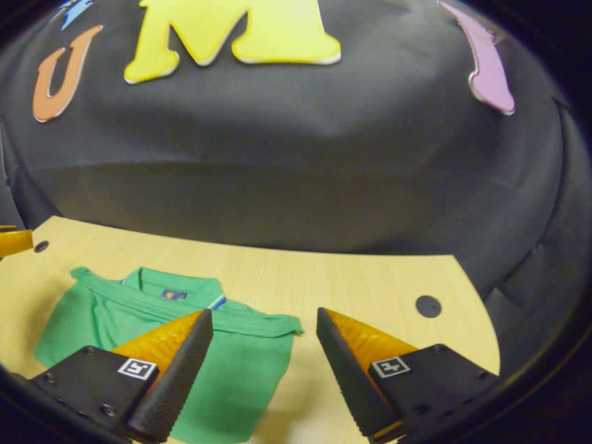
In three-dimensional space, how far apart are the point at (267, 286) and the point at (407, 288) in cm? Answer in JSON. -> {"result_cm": 23.4}
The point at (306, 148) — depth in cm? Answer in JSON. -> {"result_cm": 29.7}
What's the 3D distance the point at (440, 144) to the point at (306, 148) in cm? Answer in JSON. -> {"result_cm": 21.8}
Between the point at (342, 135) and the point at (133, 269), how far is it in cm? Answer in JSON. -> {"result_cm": 42.1}
